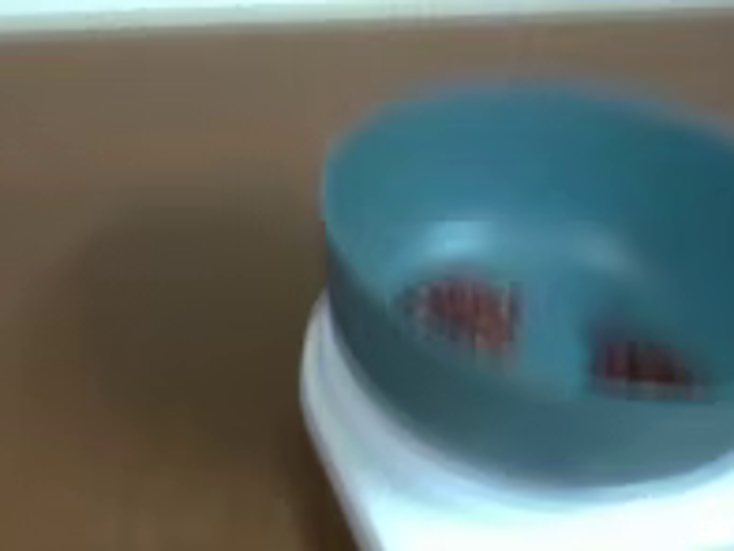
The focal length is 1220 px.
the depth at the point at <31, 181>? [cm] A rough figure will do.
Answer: 55 cm.
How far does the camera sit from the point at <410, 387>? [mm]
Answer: 379 mm.
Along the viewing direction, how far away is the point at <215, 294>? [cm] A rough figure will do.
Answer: 51 cm.
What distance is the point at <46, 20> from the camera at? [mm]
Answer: 670 mm.
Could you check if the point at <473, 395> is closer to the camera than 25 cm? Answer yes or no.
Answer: No.
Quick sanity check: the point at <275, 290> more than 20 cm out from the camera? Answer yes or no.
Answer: Yes.
